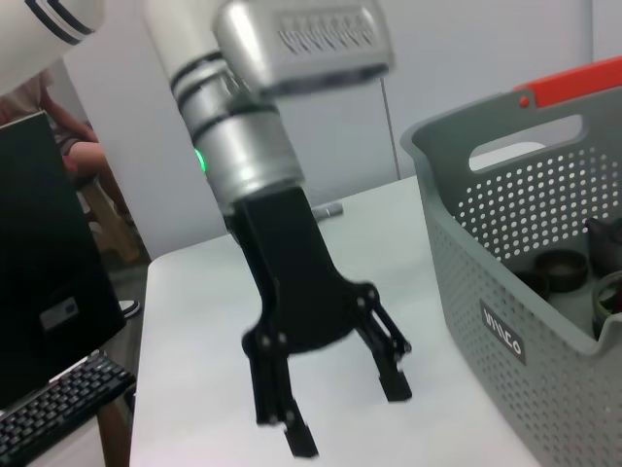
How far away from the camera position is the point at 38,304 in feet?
2.627

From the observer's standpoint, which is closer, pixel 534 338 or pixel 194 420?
pixel 534 338

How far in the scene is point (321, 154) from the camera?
2.795 feet

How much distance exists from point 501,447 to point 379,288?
0.239 metres

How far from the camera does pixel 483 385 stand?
476mm

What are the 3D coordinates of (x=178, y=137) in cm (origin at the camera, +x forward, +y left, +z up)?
(79.9, 18.8, 13.5)

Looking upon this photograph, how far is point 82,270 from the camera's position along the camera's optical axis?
2.706 feet

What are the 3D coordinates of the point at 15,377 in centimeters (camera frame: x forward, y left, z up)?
(82.2, 41.7, -19.3)

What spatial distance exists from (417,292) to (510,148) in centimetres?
36.6

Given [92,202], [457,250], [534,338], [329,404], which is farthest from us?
[92,202]

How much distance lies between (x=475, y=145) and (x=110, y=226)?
2.263 metres

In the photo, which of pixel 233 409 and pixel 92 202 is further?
pixel 92 202

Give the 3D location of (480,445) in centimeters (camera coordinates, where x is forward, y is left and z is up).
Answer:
(43.6, -12.0, -15.2)

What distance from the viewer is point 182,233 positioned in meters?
0.864

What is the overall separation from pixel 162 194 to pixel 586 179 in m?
0.544

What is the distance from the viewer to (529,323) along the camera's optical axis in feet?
1.117

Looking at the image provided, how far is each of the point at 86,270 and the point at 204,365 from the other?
1.048 feet

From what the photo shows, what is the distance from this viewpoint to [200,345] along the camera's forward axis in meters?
0.631

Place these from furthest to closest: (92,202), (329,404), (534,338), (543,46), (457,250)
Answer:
(92,202) > (543,46) > (329,404) > (457,250) > (534,338)

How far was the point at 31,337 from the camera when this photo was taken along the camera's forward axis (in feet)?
2.669

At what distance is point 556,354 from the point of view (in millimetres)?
319

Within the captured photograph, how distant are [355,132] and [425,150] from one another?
0.357m

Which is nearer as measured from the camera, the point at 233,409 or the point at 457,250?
the point at 457,250
